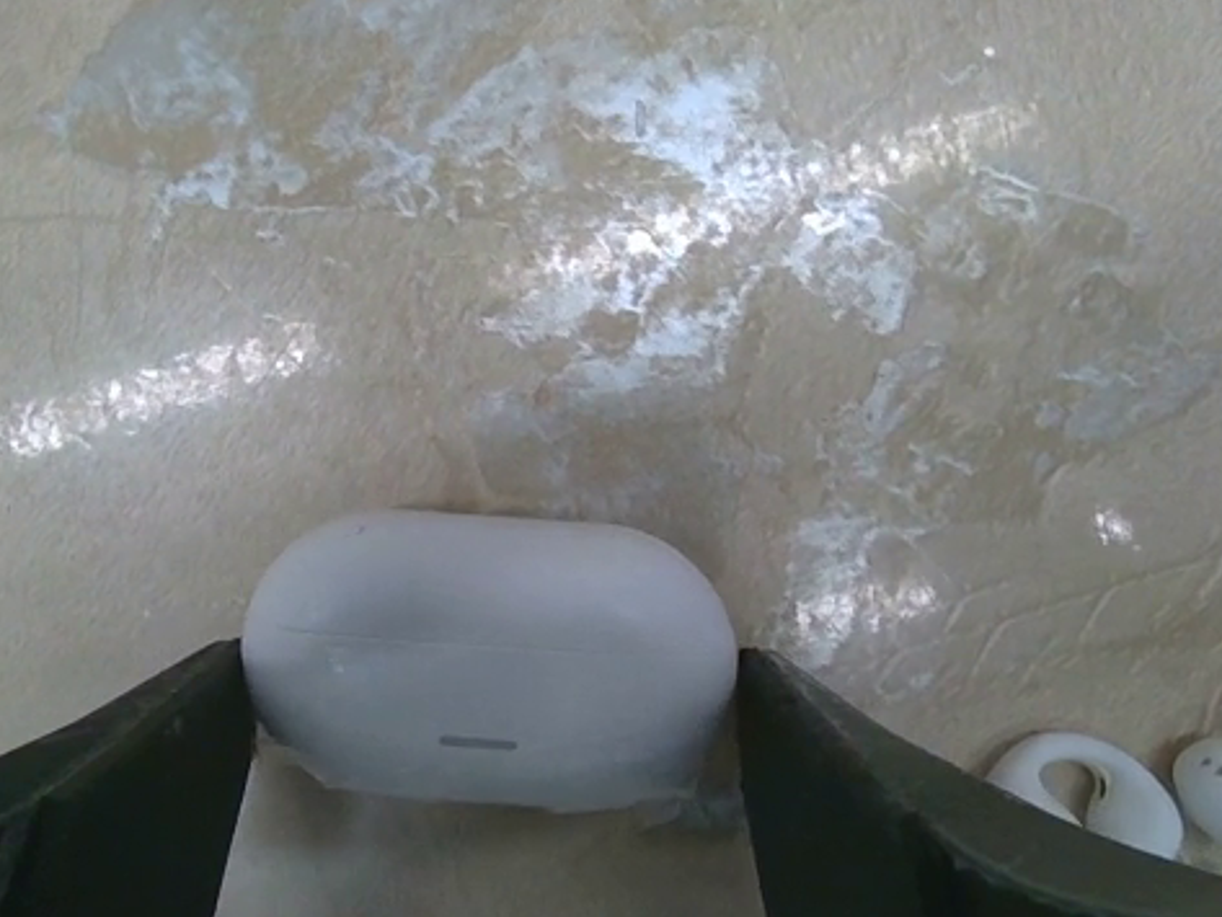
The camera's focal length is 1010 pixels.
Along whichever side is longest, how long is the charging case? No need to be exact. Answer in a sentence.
The longest visible dimension of the charging case is 6 centimetres.

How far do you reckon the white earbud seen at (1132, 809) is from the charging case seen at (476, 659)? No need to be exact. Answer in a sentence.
Taking depth into account, the white earbud seen at (1132, 809) and the charging case seen at (476, 659) are 10 centimetres apart.

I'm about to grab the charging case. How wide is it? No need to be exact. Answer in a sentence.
The physical width of the charging case comes out to 4 centimetres.

